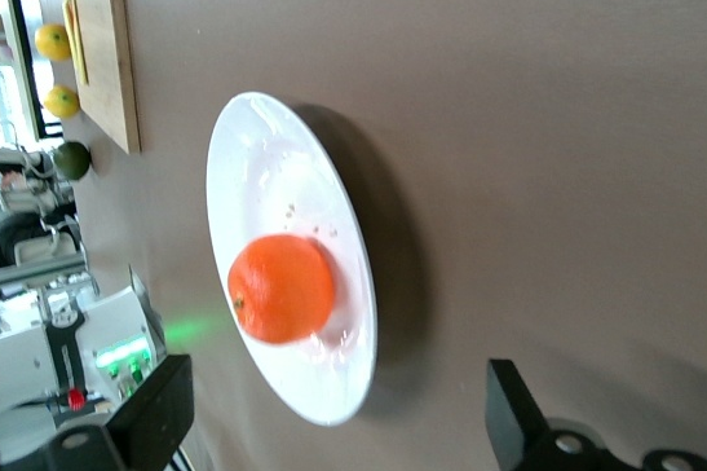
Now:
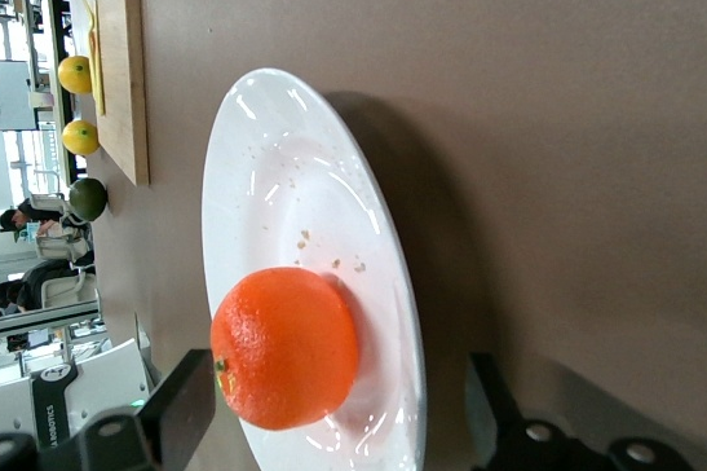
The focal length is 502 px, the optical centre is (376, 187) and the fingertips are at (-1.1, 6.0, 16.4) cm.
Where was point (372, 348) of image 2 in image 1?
[344, 289]
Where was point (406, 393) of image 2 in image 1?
[365, 319]
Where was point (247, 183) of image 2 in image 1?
[243, 168]
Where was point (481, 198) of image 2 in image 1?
[411, 190]
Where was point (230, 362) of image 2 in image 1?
[245, 301]
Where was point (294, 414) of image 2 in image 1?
[291, 334]
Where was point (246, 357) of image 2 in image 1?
[257, 298]
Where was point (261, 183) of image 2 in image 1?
[255, 168]
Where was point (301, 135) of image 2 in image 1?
[286, 138]
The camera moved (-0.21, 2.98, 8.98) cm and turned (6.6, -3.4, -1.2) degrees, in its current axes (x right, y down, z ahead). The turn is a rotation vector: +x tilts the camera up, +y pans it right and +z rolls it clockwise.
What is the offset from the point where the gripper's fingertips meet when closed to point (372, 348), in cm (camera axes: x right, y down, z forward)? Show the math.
Same point in image 1: (344, 289)
Lens distortion: small
Without the rotation = (344, 289) rotated by (-6.6, 3.4, 1.2) degrees = (371, 350)
Parallax in y = 350 - 348 = 2 px, too small to triangulate
Depth ~ 22.2 cm
Right of the camera = (x - centre x) * depth / focal length = (372 - 376) * 22.2 / 502 = -0.2 cm
Down from the camera = (y - centre y) * depth / focal length = (348 - 187) * 22.2 / 502 = 7.1 cm
Offset = (right, down, depth) - fingertips = (-0.2, 7.1, 22.2) - (-1.1, 6.0, 16.4) = (0.9, 1.1, 5.8) cm
Between the fingers? no
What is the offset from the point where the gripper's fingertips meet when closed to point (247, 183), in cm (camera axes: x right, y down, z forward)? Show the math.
Same point in image 1: (243, 168)
Lens distortion: small
Without the rotation = (243, 168) rotated by (-6.6, 3.4, 1.2) degrees = (274, 223)
Parallax in y = 223 - 183 = 40 px
Pixels from centre = 223 - 187 = 36 px
Depth = (focal length * move down - pixels from centre * move ahead) / parallax = (502 * 2.98 - 36 * 8.98) / 40 = (1495.96 - 323.28) / 40 = 1172.68 / 40 = 29.3 cm
Right of the camera = (x - centre x) * depth / focal length = (247 - 376) * 29.3 / 502 = -7.5 cm
Down from the camera = (y - centre y) * depth / focal length = (183 - 187) * 29.3 / 502 = -0.2 cm
Offset = (right, down, depth) - fingertips = (-7.5, -0.2, 29.3) - (-1.1, 6.0, 16.4) = (-6.4, -6.2, 12.9) cm
Between the fingers? no
